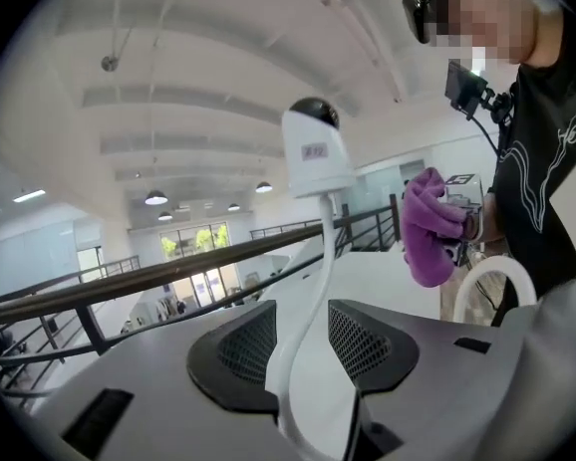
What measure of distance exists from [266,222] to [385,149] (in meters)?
6.17

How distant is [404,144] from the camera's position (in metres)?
2.71

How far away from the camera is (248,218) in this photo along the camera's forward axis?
796.1 cm

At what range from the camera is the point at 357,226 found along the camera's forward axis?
4.67 metres

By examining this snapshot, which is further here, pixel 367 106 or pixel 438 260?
pixel 367 106

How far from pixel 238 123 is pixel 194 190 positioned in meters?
3.56

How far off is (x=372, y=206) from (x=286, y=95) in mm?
4688

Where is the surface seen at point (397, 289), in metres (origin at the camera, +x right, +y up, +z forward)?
(0.435, -0.243, 0.497)

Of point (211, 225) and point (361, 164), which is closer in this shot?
point (361, 164)

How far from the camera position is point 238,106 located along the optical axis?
9.022ft

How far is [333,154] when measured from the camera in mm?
129

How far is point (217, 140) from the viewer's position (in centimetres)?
384.4

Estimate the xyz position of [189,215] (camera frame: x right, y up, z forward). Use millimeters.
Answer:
(-4372, 641, 6116)

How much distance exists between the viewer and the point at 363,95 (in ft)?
8.40

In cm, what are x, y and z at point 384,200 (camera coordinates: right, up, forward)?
(353.1, 110.2, 484.1)

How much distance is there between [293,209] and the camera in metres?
6.30

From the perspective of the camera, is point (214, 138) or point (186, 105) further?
point (214, 138)

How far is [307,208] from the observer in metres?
5.74

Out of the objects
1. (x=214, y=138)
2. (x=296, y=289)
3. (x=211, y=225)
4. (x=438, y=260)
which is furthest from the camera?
(x=211, y=225)

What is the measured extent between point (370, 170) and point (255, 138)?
4179mm

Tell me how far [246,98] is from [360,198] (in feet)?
16.65

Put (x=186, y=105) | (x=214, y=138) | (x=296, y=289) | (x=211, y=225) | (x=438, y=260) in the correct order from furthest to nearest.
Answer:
(x=211, y=225), (x=214, y=138), (x=186, y=105), (x=296, y=289), (x=438, y=260)

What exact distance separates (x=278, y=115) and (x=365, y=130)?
2375 millimetres
